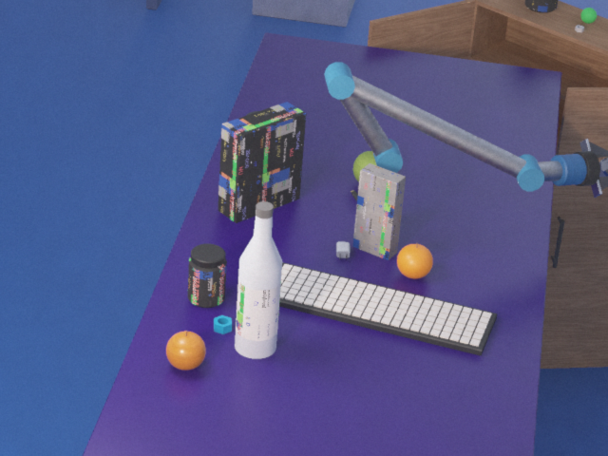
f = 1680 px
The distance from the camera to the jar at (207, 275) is 3.12 metres.
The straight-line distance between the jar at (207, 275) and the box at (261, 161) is 0.36 metres.
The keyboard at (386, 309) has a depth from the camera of 3.18 metres.
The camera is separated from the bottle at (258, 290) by 2.96 metres.
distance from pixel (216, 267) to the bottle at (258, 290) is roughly 0.18 metres
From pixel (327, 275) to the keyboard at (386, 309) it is 0.15 metres.
